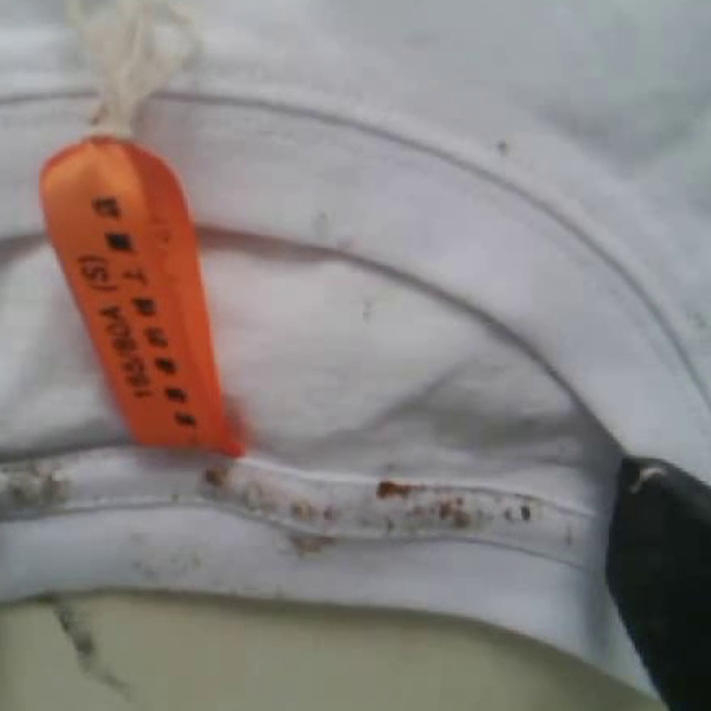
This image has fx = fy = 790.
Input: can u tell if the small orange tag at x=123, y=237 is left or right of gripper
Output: Left, as far as I can tell.
